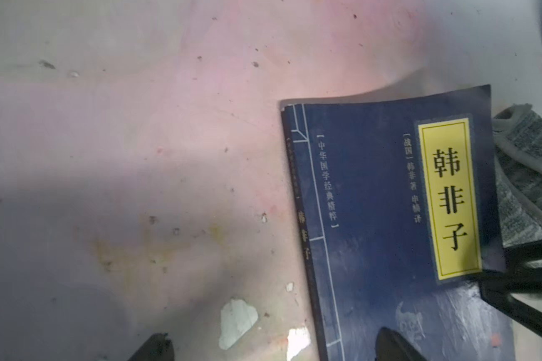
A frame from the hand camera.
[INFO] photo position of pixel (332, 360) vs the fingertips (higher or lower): lower
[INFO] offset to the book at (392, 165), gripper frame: right by 68 mm; up by 20 mm; forward by 84 mm
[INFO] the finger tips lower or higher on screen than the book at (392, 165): lower
